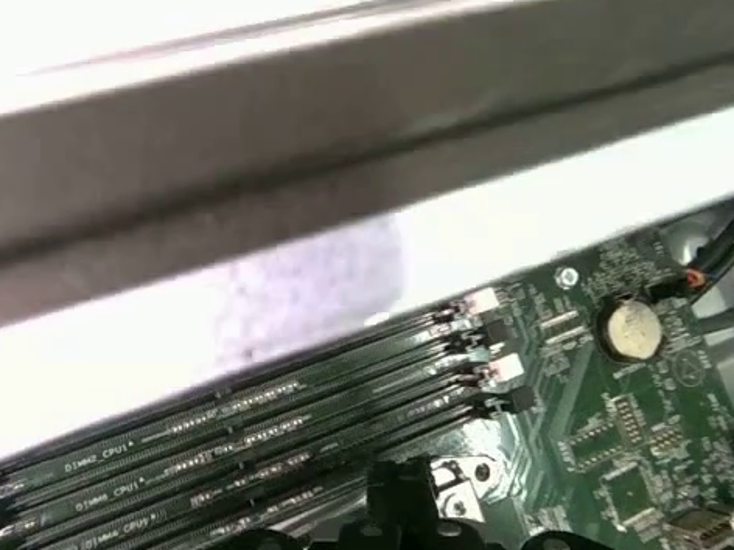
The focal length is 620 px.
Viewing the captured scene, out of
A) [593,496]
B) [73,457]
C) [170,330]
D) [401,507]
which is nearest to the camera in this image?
[170,330]

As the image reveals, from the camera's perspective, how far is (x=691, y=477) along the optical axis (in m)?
0.21

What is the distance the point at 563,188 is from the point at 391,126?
0.043ft

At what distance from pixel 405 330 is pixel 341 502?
53 millimetres

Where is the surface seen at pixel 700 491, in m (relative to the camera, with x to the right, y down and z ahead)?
(0.111, 0.072, 0.209)

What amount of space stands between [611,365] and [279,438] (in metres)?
0.11

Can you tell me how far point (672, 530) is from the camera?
20.4 centimetres

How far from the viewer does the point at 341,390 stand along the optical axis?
0.18 metres

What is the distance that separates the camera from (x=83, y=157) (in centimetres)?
3.4

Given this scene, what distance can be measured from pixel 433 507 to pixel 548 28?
0.10 m

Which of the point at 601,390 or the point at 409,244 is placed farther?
the point at 601,390

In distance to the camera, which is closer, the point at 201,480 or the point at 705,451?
the point at 201,480

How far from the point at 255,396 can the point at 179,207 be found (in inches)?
5.88

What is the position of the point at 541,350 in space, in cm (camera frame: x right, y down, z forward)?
(5.7, 2.4, 20.4)

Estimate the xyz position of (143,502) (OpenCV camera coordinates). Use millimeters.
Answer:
(-60, 61, 168)

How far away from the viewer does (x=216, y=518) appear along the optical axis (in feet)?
0.56

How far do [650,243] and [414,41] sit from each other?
0.674 ft

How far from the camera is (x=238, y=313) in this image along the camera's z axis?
3.6cm

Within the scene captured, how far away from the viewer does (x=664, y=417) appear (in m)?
0.21

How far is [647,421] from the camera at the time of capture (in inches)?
8.22

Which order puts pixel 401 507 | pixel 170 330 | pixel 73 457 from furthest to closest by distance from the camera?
pixel 73 457 → pixel 401 507 → pixel 170 330

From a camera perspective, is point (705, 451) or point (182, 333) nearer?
point (182, 333)

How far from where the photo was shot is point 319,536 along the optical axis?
0.17 meters
